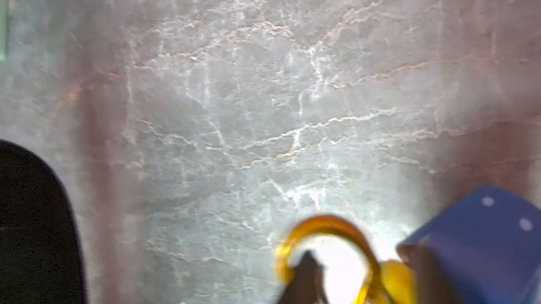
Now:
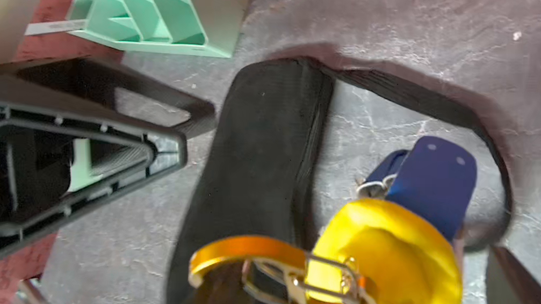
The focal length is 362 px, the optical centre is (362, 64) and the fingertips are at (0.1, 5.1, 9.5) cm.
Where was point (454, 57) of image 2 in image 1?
[327, 20]
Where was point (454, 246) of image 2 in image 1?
out of view
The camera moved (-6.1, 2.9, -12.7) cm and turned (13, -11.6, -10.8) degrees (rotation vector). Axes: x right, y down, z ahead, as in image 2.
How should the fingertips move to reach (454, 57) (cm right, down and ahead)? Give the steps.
Same point in image 1: (327, 20)
Lens distortion: small
With the camera's turn undone = (327, 20) rotated by (-13, 11.6, 10.8) degrees = (402, 103)
Parallax in x = 402 − 454 = -52 px
Pixels from centre = 402 − 362 = 40 px
Depth = (focal length × move right − pixels from centre × move ahead) / parallax = (362 × (-6.1) − 40 × (-12.7)) / (-52) = (-2208.2 − (-508)) / (-52) = -1700.2 / (-52) = 32.7 cm
Right of the camera = (x − centre x) × depth / focal length = (454 − 362) × 32.7 / 362 = 8.3 cm
Down from the camera = (y − centre y) × depth / focal length = (57 − 64) × 32.7 / 362 = -0.6 cm
Offset = (right, down, depth) − fingertips = (8.3, -0.6, 32.7) − (0.1, 5.1, 9.5) = (8.2, -5.7, 23.2) cm
Would the fingertips close on that exact spot? no
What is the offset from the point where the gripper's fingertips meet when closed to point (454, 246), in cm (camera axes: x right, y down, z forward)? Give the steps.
Same point in image 1: out of view, so can't triangulate
Estimated depth ≈ 14.6 cm
Right of the camera ≈ 3.7 cm
Down from the camera ≈ 6.8 cm
Offset = (right, down, depth) − fingertips = (3.7, 6.8, 14.6) − (0.1, 5.1, 9.5) = (3.6, 1.7, 5.1) cm
Would the fingertips close on that exact spot? no
